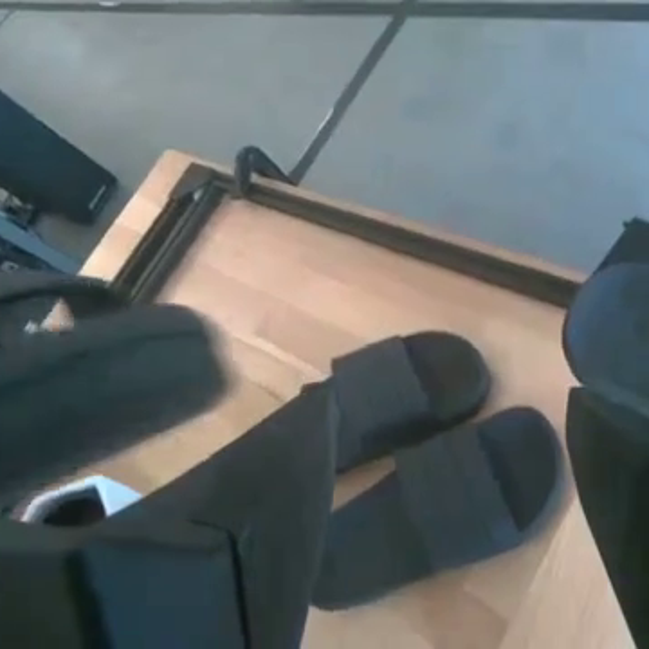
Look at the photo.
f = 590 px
how far left right up down to get on the black slide @ (x=464, y=503)
Use cm. -> Right 3.5 cm; down 21.8 cm
How far in front of the tool tip does the black slide @ (x=464, y=503) sit along the approach axis, ignoring sideways offset in cm? -> 25.9 cm
